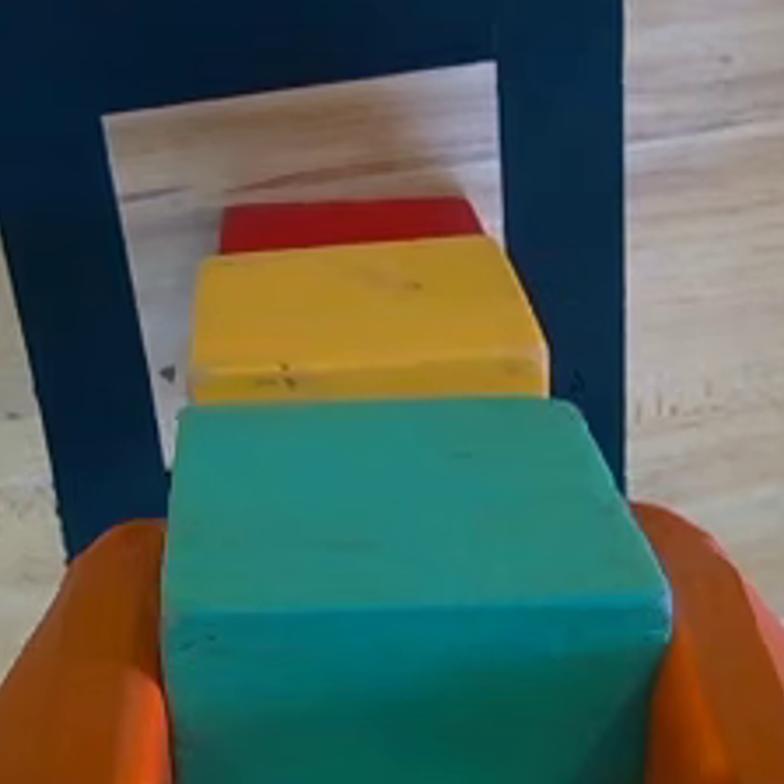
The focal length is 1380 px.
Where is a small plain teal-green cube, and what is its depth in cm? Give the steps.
Position in the image: (414, 589)
Edges: (166, 667), (663, 651)
Size in the image = √((663 − 166)² + (667 − 651)²) = 497 px
Actual size ≈ 4.0 cm
Depth = focal length × actual size ÷ size in the image = 1380 × 4.0 ÷ 497 = 11.1 cm
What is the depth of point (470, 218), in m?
0.218
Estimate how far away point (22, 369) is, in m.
0.235
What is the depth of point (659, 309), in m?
0.234
